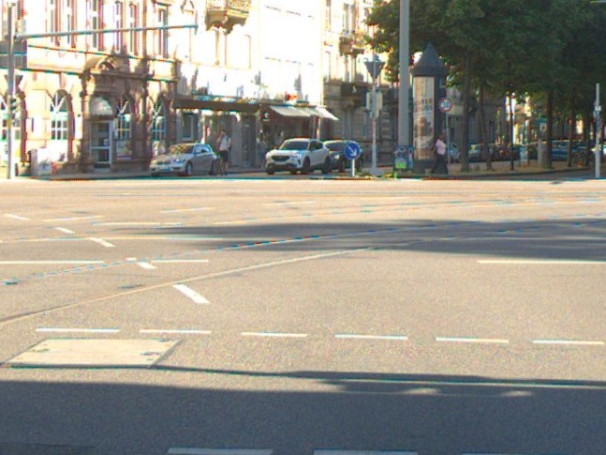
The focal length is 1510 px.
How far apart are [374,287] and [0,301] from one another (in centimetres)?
339

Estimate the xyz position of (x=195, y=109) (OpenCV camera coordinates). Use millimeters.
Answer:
(-5577, -5820, 78752)

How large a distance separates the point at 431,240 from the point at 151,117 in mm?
55476

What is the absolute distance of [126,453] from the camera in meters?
7.14

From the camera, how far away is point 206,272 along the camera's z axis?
49.8 feet

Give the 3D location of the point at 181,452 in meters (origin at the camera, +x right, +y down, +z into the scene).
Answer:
(-0.55, 0.98, 7.11)

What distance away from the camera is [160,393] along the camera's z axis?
8443mm

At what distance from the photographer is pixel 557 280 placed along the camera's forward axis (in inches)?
577

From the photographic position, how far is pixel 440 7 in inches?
2612

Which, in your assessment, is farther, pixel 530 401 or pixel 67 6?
pixel 67 6

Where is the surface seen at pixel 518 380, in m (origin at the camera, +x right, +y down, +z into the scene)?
(1.29, 0.87, 9.06)

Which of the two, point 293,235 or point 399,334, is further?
point 293,235

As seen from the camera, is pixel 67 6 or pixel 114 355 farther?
pixel 67 6

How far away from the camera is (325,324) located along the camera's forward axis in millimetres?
11301

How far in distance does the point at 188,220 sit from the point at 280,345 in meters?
13.6

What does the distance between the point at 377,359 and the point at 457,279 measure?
525 centimetres

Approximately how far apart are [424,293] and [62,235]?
8.03m

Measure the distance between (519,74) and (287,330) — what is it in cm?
6932

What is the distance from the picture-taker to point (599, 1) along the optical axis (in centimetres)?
7797

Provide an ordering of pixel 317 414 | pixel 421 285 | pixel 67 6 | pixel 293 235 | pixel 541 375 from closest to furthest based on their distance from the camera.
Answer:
pixel 317 414 → pixel 541 375 → pixel 421 285 → pixel 293 235 → pixel 67 6

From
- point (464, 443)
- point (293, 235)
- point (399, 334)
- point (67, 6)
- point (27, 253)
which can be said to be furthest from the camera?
point (67, 6)

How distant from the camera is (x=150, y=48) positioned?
73.9m

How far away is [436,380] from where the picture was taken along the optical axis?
8993mm
